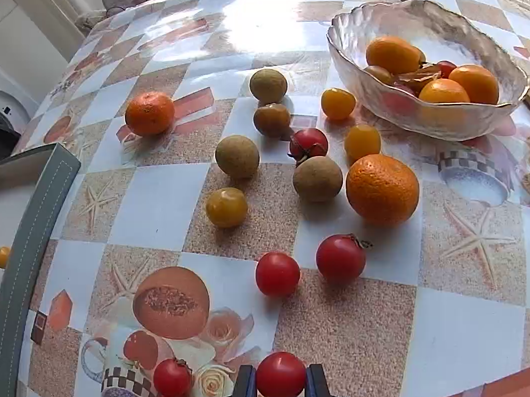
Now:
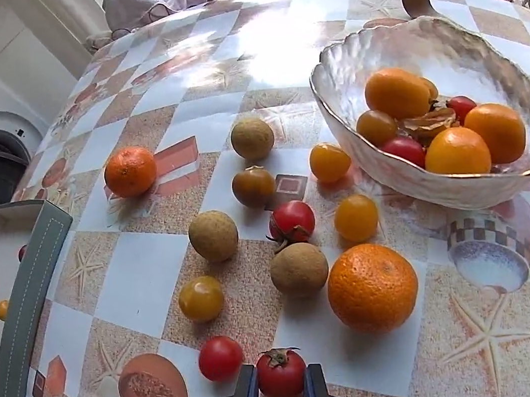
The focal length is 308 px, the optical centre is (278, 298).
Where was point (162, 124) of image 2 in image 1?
[175, 79]
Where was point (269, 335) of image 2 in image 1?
[290, 237]
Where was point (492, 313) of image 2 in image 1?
[480, 221]
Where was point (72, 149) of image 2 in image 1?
[77, 107]
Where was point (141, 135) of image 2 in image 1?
[154, 89]
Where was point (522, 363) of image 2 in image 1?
[511, 262]
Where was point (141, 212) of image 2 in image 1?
[158, 148]
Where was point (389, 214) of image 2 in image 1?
[388, 145]
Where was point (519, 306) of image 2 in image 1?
[502, 218]
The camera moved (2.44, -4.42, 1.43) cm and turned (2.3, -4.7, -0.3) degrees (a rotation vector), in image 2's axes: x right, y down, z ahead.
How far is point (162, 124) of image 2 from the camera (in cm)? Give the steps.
Same point in image 1: (175, 79)
Lens distortion: too large to triangulate
Depth ≈ 22.2 cm
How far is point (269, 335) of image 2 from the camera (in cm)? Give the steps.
Same point in image 1: (290, 237)
Lens distortion: small
With the camera's turn undone = (290, 237) rotated by (-2.3, 4.7, 0.3) degrees = (316, 250)
Shift in y = 250 − 335 = -85 px
Pixels from centre = 250 − 298 = -48 px
Depth = (focal length × move down − pixels from centre × move ahead) ÷ shift = (308 × (-4.42) − (-48) × 1.43) ÷ (-85) = (-1361.36 − (-68.64)) ÷ (-85) = -1292.72 ÷ (-85) = 15.2 cm
